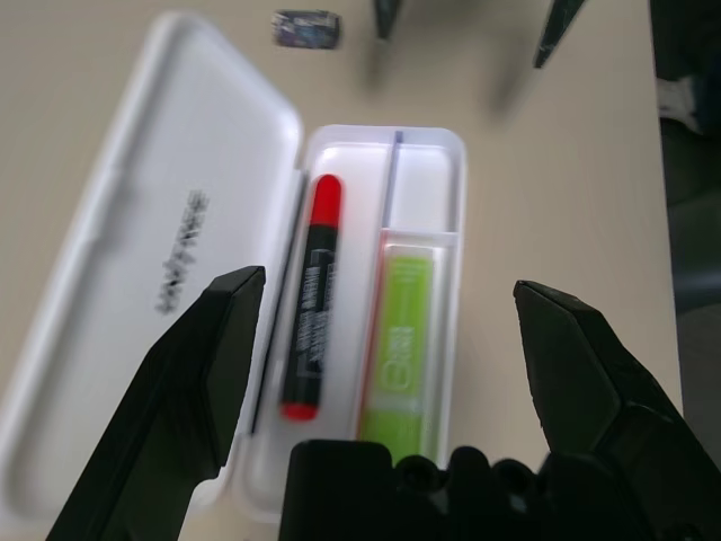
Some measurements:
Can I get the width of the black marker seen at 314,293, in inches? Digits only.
0.6
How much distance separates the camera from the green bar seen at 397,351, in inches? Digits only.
7.9
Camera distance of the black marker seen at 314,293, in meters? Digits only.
0.214
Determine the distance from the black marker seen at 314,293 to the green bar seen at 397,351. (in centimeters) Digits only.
4.8
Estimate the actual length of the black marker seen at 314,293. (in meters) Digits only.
0.124
